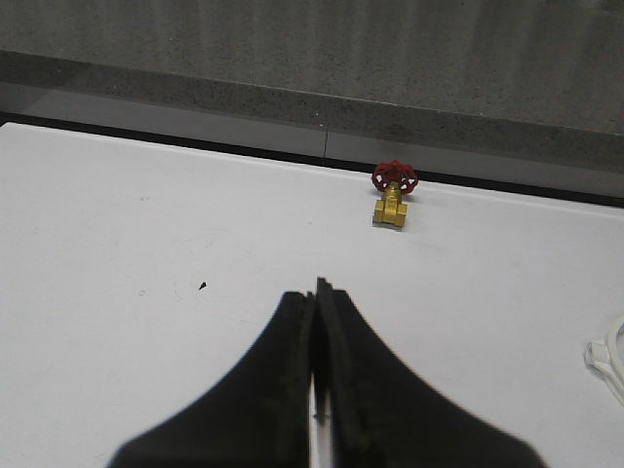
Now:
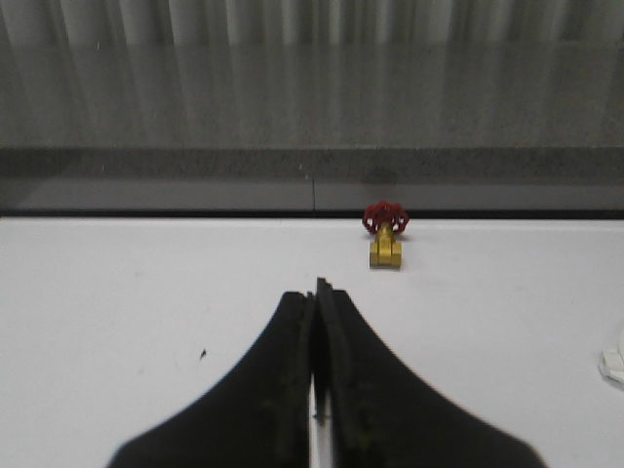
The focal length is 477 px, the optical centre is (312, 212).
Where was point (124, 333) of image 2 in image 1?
[126, 260]
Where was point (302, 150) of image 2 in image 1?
[321, 97]
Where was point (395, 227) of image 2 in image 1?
[403, 187]
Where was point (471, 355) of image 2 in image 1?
[461, 324]
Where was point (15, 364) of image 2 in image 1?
[17, 276]
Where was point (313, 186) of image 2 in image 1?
[326, 134]
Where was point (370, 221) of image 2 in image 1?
[379, 178]
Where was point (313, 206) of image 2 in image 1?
[323, 155]
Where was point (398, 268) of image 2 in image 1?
[401, 228]
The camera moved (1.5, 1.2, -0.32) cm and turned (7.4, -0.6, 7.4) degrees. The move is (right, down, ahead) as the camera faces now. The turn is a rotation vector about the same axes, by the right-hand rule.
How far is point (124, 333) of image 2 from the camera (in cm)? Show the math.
Match in image 1: (126, 260)
Lens distortion: small
With the camera's turn undone = (126, 260) rotated by (-7.4, 0.6, -7.4) degrees = (139, 347)
Disparity in x = 139 - 124 = 15 px
Pixels from centre = 139 - 312 = -173 px
Depth = (focal length * move right - pixels from centre * move ahead) / disparity = (477 * 1.5 - (-173) * (-0.32)) / 15 = (715.5 - 55.36) / 15 = 660.14 / 15 = 44.0 cm
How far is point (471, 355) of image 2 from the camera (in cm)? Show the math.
Match in image 1: (461, 324)
Lens distortion: small
With the camera's turn undone = (461, 324) rotated by (-7.4, 0.6, -7.4) degrees = (490, 370)
Disparity in x = 490 - 471 = 19 px
Pixels from centre = 490 - 312 = 178 px
Depth = (focal length * move right - pixels from centre * move ahead) / disparity = (477 * 1.5 - 178 * (-0.32)) / 19 = (715.5 - (-56.96)) / 19 = 772.46 / 19 = 40.7 cm
